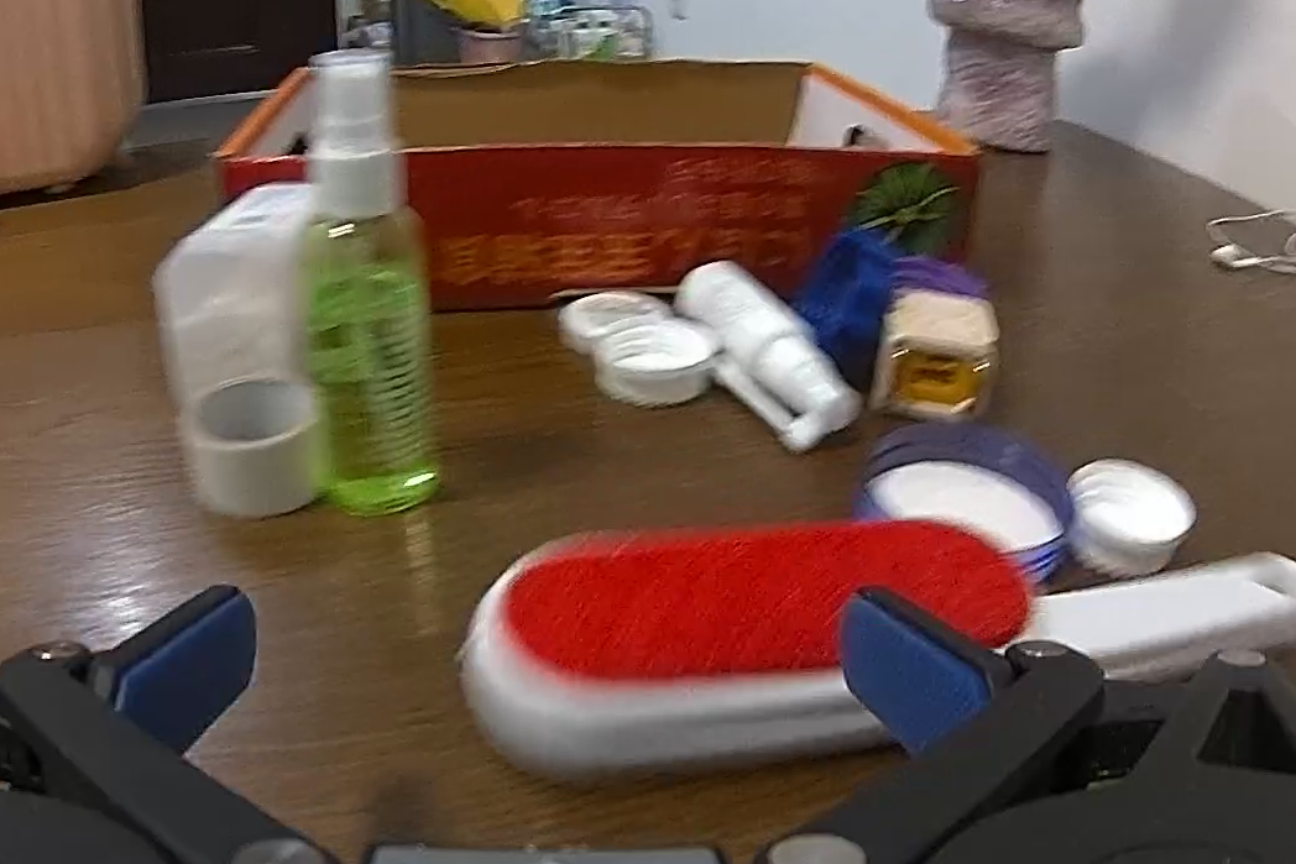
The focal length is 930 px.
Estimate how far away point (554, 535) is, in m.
0.257
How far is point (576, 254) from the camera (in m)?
0.380
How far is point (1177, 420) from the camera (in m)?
0.307
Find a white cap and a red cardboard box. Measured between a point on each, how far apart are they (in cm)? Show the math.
White cap: pixel (353, 152), depth ≈ 22.1 cm
Red cardboard box: pixel (552, 174), depth ≈ 36.2 cm
Difference in the image plane ≈ 5.4 cm
Depth difference = 36.2 - 22.1 = 14.1 cm
Distance = √(difference in the image plane² + depth difference²) = √(5.4² + 14.1²) = 15.1 cm
